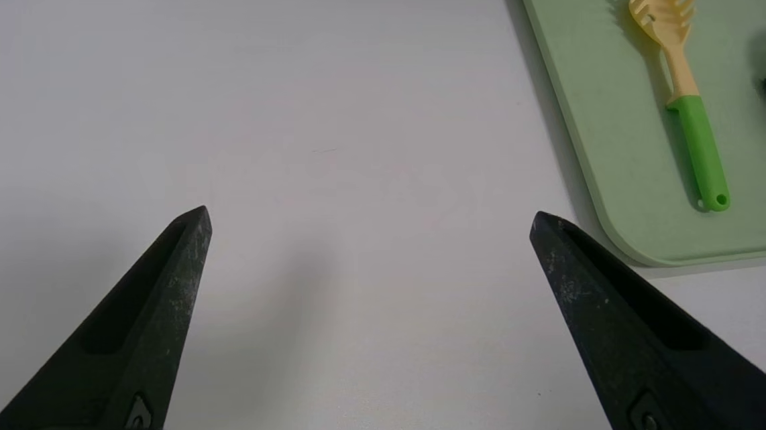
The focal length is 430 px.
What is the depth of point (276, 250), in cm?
23.2
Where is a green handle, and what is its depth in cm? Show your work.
Position in the image: (687, 105)
Endpoints: (682, 97), (724, 210)
Size in the image = √((724 - 682)² + (210 - 97)²) = 121 px
Real size ≈ 7.5 cm
Distance = focal length × real size / size in the image = 430 × 7.5 / 121 = 26.7 cm
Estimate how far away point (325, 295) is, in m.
0.225
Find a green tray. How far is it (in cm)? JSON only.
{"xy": [600, 53], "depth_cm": 29.2}
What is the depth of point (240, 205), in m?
0.239
